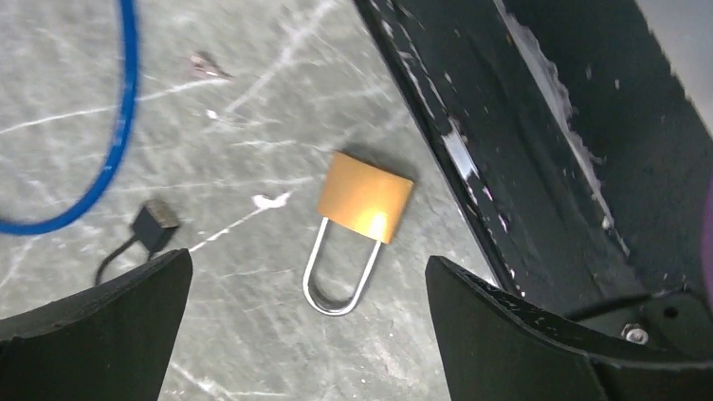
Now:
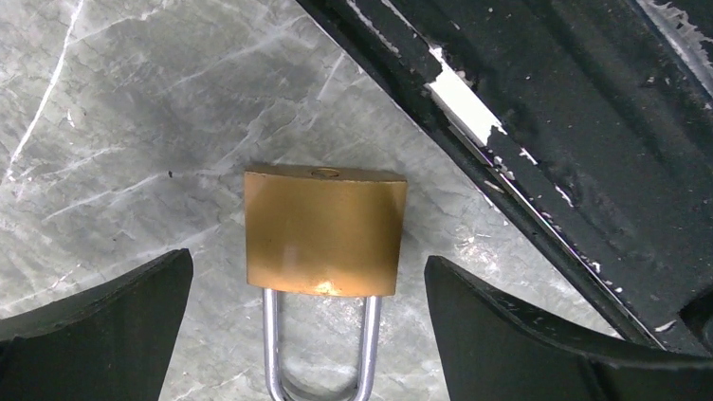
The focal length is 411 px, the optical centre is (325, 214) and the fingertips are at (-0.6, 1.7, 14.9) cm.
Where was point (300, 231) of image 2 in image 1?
[352, 190]
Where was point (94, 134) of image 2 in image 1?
[270, 111]
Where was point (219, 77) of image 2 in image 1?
[341, 102]
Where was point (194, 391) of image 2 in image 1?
[261, 271]
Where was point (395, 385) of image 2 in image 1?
[374, 309]
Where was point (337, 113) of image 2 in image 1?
[393, 138]
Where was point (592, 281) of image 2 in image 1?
[508, 282]
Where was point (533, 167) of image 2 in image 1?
[489, 201]
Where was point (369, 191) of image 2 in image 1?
[395, 182]
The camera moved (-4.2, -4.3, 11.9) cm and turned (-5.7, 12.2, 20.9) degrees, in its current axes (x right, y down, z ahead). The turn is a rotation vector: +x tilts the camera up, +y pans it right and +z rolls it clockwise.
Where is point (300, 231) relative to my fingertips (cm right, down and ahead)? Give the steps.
Match in image 1: (352, 190)
Lens distortion: small
Without the rotation = (352, 190) rotated by (5.7, -12.2, -20.9) degrees = (248, 157)
Disparity in y = 157 - 231 = -74 px
Pixels from centre = 157 - 214 = -57 px
Depth = (focal length * move down - pixels from centre * move ahead) / disparity = (411 * (-4.3) - (-57) * 11.9) / (-74) = (-1767.3 - (-678.3)) / (-74) = -1089 / (-74) = 14.7 cm
Right of the camera = (x - centre x) * depth / focal length = (300 - 325) * 14.7 / 411 = -0.9 cm
Down from the camera = (y - centre y) * depth / focal length = (231 - 214) * 14.7 / 411 = 0.6 cm
Offset = (right, down, depth) - fingertips = (-0.9, 0.6, 14.7) - (-0.6, 1.7, 14.9) = (-0.3, -1.1, -0.2) cm
Between the fingers? maybe
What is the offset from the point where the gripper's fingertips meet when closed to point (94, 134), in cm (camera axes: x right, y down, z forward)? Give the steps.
Match in image 1: (270, 111)
Lens distortion: small
Without the rotation = (270, 111) rotated by (5.7, -12.2, -20.9) degrees = (131, 105)
Disparity in x = 131 - 94 = 37 px
Pixels from centre = 131 - 325 = -194 px
Depth = (focal length * move right - pixels from centre * move ahead) / disparity = (411 * (-4.2) - (-194) * 11.9) / 37 = (-1726.2 - (-2308.6)) / 37 = 582.4 / 37 = 15.7 cm
Right of the camera = (x - centre x) * depth / focal length = (94 - 325) * 15.7 / 411 = -8.8 cm
Down from the camera = (y - centre y) * depth / focal length = (134 - 214) * 15.7 / 411 = -3.1 cm
Offset = (right, down, depth) - fingertips = (-8.8, -3.1, 15.7) - (-0.6, 1.7, 14.9) = (-8.2, -4.8, 0.8) cm
Between the fingers? no
